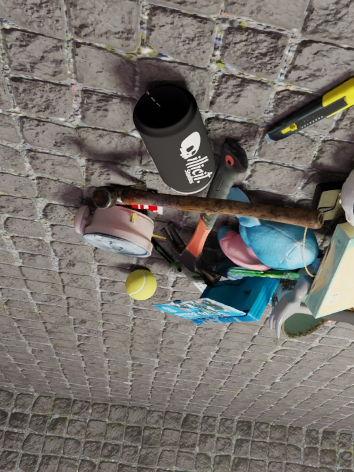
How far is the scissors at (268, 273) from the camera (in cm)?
102.2
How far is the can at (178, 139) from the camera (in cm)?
78.3
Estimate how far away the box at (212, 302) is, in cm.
112.7
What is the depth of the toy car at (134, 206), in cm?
98.8
